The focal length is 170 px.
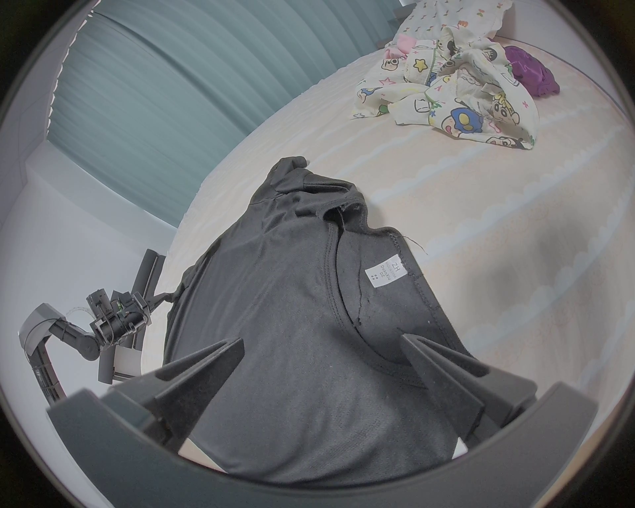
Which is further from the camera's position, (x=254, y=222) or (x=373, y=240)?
(x=254, y=222)

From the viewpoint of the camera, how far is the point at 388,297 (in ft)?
0.421

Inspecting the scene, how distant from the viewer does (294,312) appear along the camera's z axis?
0.168 metres

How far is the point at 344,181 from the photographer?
189 millimetres

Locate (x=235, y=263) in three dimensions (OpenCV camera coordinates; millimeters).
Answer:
(-138, 16, 272)

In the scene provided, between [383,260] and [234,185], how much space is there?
0.531 m

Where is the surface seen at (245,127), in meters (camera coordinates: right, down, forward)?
(-0.610, -1.075, 1.181)

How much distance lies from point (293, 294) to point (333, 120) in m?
0.375

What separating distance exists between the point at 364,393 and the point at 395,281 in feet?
0.295

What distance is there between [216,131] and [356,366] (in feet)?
5.848

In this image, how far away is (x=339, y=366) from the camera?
122mm

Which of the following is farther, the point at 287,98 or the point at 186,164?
the point at 186,164

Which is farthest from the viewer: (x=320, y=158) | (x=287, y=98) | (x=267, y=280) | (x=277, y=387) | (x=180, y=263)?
(x=287, y=98)

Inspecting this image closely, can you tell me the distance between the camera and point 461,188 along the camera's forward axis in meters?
0.125

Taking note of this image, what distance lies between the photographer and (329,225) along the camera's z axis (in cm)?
18.3

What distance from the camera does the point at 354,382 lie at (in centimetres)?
11.0

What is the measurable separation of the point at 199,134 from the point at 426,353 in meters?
1.896

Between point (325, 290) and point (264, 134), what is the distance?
2.602 feet

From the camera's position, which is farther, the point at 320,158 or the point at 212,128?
the point at 212,128

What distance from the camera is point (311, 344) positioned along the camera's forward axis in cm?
14.4

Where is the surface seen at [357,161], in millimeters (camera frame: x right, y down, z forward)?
(56, -128, 217)

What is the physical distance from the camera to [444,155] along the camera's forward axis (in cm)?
14.7

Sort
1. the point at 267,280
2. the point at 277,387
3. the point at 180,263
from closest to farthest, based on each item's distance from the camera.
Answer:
1. the point at 277,387
2. the point at 267,280
3. the point at 180,263
